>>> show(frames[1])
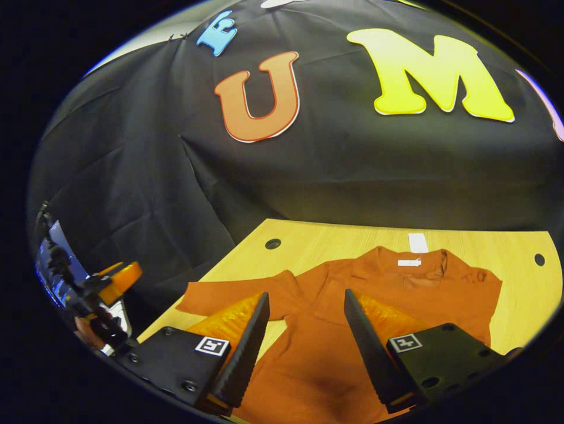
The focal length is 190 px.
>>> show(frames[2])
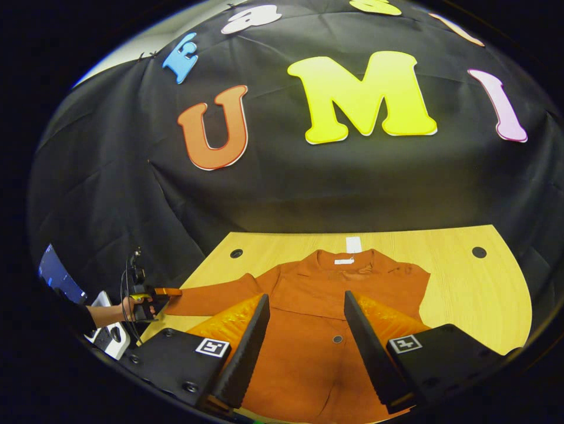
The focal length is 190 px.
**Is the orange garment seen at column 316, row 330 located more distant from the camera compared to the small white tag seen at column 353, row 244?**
No

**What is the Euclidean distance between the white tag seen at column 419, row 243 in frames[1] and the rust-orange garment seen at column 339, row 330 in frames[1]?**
325 mm

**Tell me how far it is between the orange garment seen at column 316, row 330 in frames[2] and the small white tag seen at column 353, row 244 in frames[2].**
339 mm

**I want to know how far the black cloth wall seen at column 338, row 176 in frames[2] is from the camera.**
513 mm

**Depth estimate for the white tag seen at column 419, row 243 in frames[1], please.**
393 mm

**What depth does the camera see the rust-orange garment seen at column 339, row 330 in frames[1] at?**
255 mm

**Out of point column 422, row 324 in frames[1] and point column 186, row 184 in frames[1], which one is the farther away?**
Point column 186, row 184 in frames[1]

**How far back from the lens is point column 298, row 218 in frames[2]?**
655 mm

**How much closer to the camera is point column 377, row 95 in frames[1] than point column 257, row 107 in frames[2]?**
180 mm

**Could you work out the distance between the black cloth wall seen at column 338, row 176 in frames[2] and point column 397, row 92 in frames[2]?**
329 mm

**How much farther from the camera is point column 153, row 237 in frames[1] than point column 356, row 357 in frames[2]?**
526 mm

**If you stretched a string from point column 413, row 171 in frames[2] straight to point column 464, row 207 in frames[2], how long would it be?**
266 mm

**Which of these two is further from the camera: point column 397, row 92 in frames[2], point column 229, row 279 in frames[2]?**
Point column 229, row 279 in frames[2]

